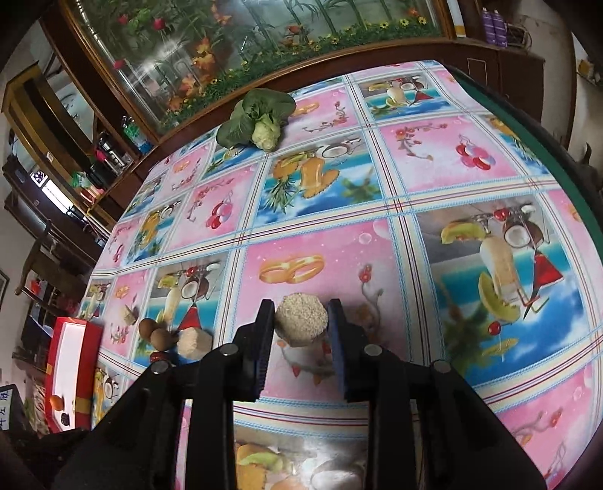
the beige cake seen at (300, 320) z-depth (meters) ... 0.115
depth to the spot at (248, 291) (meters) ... 0.182
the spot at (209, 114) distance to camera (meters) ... 1.040
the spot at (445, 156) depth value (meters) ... 0.180
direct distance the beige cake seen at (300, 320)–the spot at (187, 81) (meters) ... 1.381
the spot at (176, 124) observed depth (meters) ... 1.123
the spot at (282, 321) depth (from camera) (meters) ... 0.115
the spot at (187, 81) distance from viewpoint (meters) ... 0.910
